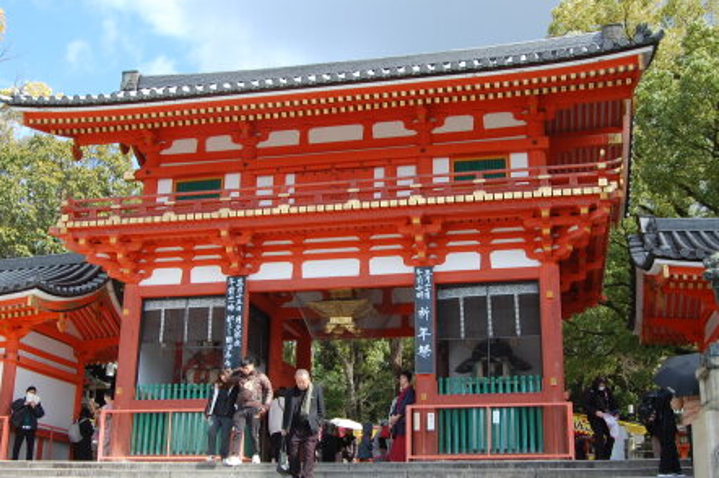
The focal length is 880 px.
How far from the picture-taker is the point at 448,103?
16.3 metres

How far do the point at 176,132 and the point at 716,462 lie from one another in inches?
506

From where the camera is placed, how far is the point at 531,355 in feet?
51.0

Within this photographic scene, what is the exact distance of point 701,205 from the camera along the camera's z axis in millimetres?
25901

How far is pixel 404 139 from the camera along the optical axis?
16926mm

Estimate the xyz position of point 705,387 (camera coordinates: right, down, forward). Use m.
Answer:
(3.11, 1.34, 7.96)

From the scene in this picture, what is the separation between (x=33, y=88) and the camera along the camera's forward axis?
116 ft

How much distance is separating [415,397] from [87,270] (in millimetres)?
8788

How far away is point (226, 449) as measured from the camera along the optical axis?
42.0 feet

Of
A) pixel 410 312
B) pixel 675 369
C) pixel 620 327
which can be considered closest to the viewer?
pixel 675 369

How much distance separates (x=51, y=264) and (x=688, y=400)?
46.8 ft

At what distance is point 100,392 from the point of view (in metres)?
24.9

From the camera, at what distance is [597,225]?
15669mm

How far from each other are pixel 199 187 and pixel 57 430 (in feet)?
20.0

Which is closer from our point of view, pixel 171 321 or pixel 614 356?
pixel 171 321

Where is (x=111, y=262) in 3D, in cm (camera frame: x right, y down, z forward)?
(-468, 45, 1667)

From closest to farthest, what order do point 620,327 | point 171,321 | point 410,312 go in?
point 171,321 < point 410,312 < point 620,327

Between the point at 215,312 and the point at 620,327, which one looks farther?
the point at 620,327

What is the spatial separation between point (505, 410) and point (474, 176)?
4562 mm

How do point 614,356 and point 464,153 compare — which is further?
point 614,356

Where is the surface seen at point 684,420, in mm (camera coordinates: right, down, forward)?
(4857, 2715, 13231)

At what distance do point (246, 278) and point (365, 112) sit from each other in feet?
12.7

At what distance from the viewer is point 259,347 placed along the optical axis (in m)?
17.5
